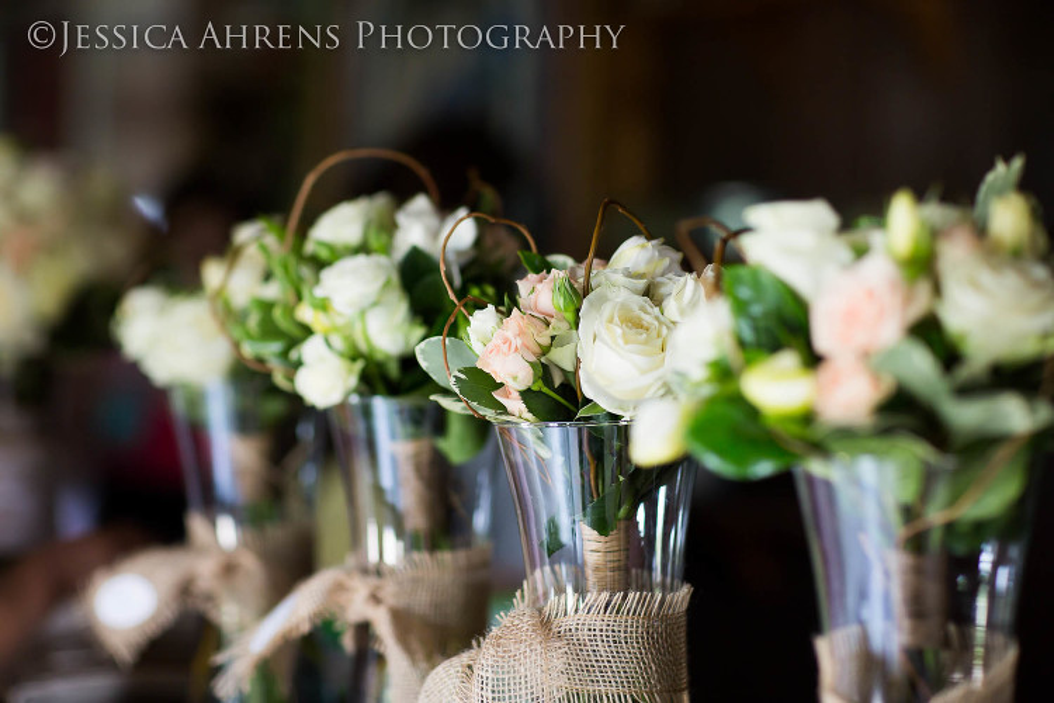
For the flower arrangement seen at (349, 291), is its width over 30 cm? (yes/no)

no

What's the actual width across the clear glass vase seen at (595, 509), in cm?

approx. 11 cm

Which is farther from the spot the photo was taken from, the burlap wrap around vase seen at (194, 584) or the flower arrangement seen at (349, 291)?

the burlap wrap around vase

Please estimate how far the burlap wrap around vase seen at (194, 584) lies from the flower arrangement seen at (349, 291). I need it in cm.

approx. 34 cm

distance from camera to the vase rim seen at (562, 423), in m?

approx. 0.82 m

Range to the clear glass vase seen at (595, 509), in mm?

approx. 830 mm

